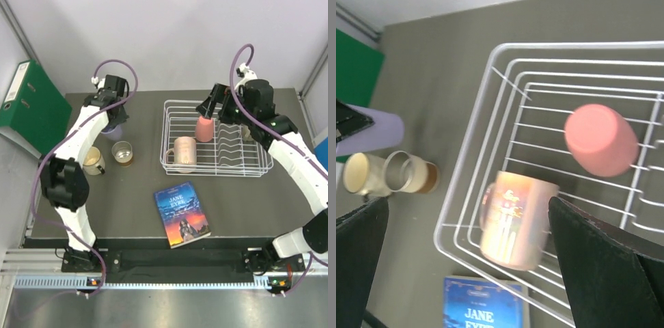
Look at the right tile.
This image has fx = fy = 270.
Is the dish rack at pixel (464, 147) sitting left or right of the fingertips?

The dish rack at pixel (464, 147) is positioned to the gripper's left.

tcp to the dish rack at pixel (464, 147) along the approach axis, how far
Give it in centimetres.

The fingertips would draw level with the dish rack at pixel (464, 147) after a forward move of 18.6 cm.

